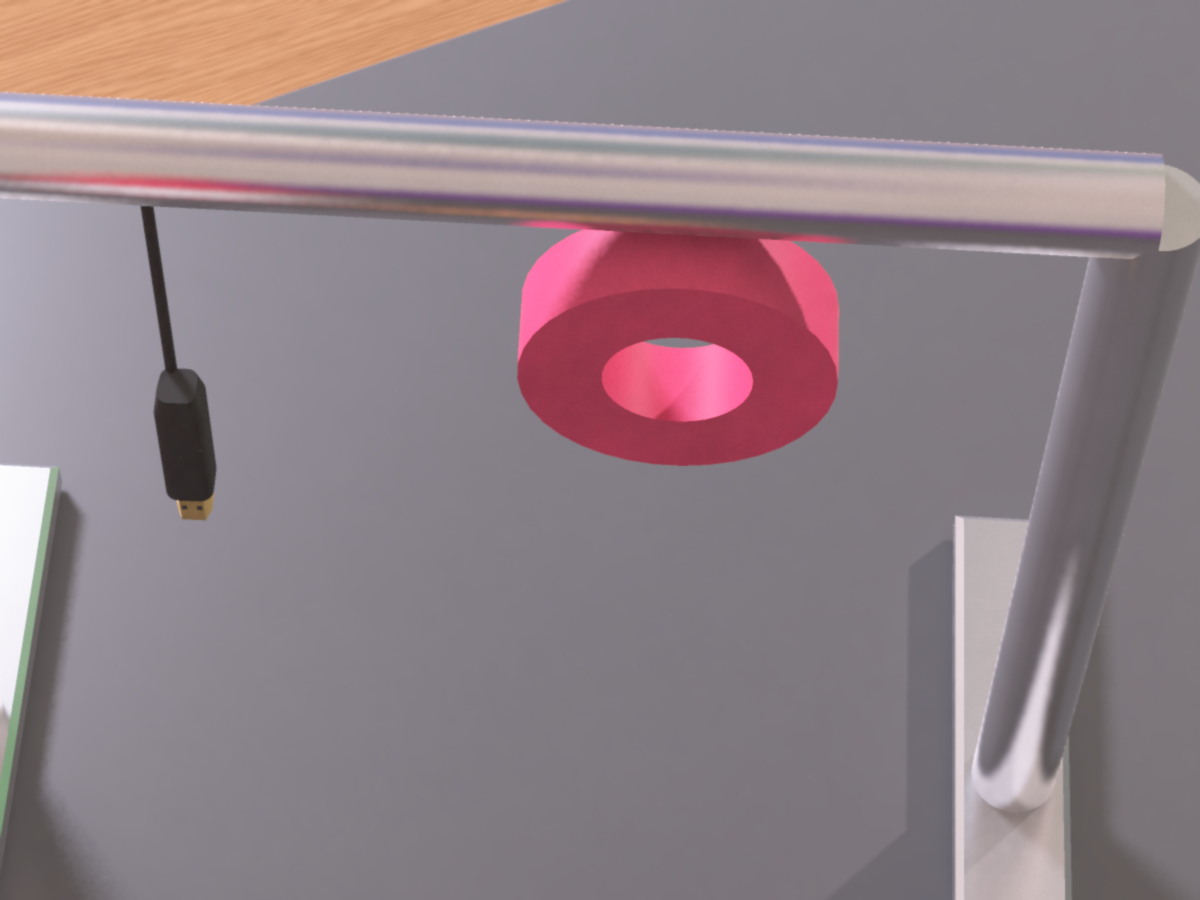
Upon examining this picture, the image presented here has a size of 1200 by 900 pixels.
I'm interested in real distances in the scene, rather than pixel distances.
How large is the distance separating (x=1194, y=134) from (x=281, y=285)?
0.276 m

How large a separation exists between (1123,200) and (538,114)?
377 mm

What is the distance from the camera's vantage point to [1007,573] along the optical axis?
3.199 feet

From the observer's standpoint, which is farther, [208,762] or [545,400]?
[208,762]

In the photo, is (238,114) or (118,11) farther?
(118,11)

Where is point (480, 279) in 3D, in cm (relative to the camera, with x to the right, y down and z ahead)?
(-3.5, -4.9, 103.9)

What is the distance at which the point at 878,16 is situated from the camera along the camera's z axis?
1094mm

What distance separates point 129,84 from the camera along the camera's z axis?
206.2cm

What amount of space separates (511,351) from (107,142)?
0.315 meters

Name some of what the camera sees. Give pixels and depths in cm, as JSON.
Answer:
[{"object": "plug", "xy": [186, 442], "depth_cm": 80.5}]

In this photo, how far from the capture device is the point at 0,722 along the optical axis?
944 mm

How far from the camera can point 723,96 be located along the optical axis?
3.530 feet

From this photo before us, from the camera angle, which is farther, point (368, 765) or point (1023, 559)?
point (368, 765)

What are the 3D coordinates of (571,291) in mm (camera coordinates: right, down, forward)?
(-6, -33, 739)

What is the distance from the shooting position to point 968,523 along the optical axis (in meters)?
0.983

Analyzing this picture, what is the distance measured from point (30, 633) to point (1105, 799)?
29.0 cm

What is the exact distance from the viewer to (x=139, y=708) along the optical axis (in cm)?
96.2

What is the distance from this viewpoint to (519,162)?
72.0cm
